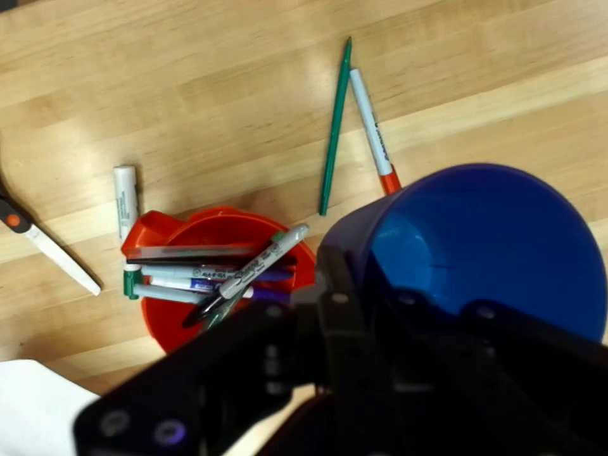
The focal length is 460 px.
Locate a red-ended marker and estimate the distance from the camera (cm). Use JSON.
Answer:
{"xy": [373, 126], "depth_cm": 38.8}

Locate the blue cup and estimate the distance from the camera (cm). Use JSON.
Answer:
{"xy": [498, 246], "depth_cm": 19.9}

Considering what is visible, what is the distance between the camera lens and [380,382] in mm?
88

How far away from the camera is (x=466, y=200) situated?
0.198 metres

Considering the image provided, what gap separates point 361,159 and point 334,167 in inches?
0.96

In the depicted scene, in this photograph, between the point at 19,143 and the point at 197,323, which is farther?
the point at 19,143

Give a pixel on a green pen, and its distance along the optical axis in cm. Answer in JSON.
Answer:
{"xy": [337, 126], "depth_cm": 39.0}

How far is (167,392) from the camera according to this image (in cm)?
8.8

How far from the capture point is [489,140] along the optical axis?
40.3cm

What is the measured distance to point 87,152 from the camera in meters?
0.394

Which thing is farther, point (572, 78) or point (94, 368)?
point (94, 368)

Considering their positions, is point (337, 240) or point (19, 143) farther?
point (19, 143)

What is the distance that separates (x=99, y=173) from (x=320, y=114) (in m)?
0.200

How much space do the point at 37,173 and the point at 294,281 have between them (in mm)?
249

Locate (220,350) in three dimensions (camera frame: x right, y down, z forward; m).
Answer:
(-0.019, 0.027, 0.101)

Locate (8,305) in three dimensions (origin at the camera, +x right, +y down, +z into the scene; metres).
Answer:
(-0.282, 0.074, 0.422)

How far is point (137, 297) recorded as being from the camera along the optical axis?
409mm

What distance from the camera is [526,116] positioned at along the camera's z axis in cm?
40.0

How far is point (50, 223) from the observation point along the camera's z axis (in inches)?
15.95

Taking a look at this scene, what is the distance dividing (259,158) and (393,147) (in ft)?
0.373
